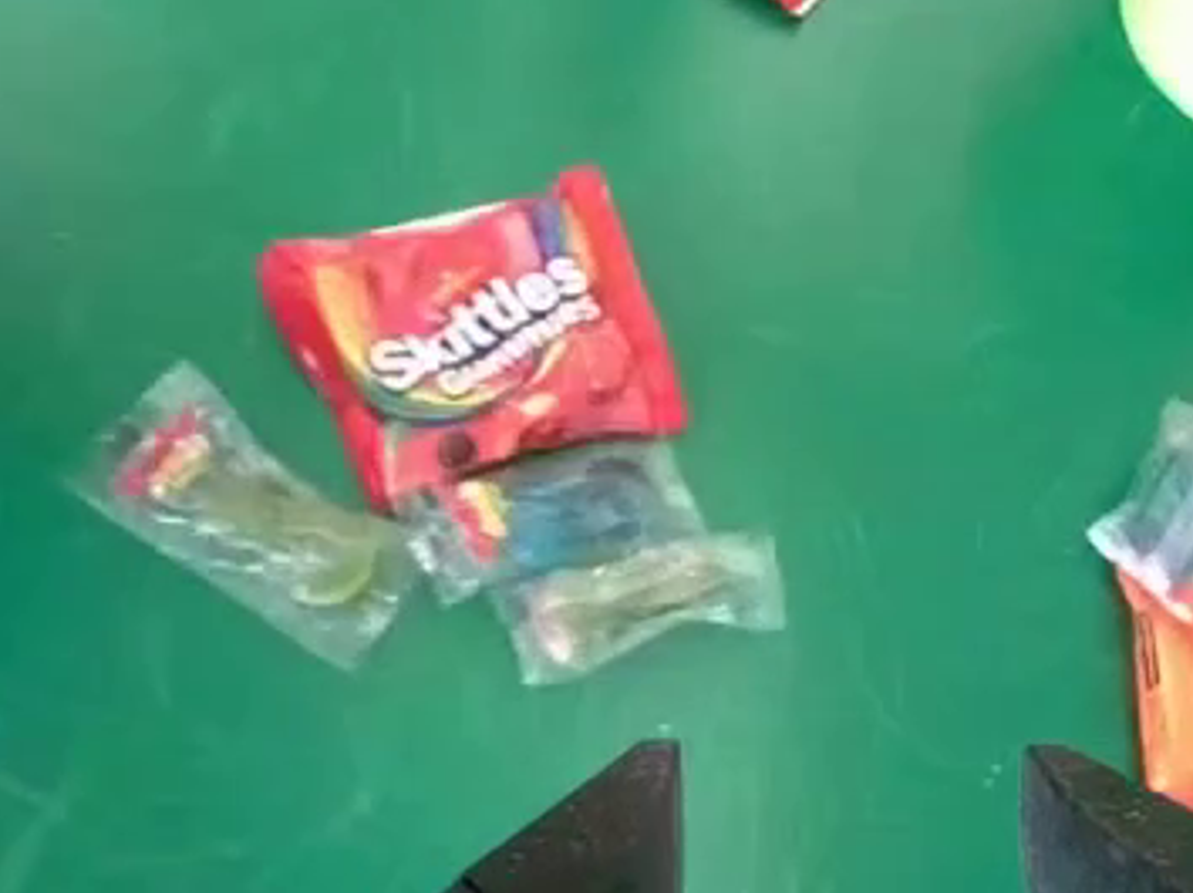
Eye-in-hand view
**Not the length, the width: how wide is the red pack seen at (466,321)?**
9.0 cm.

